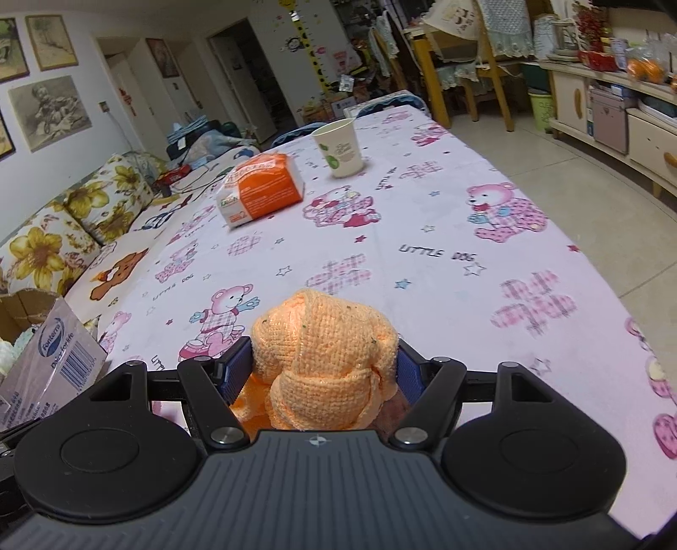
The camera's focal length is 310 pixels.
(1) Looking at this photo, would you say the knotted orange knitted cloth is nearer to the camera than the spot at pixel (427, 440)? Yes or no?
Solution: no
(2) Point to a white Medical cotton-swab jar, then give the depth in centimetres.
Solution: This image doesn't seem to have a white Medical cotton-swab jar in it.
